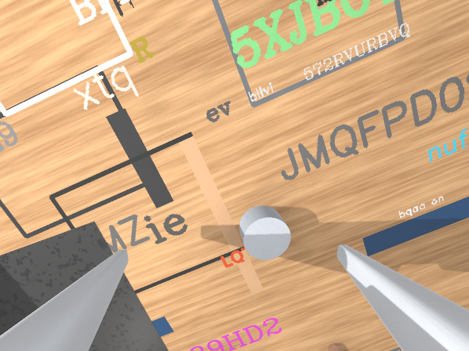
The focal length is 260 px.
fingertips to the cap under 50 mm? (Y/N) Y
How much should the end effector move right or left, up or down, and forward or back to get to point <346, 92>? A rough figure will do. 64 mm right, then 78 mm up, then 36 mm forward
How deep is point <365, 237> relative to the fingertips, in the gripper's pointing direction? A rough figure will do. 36 mm
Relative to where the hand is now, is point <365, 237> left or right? Right
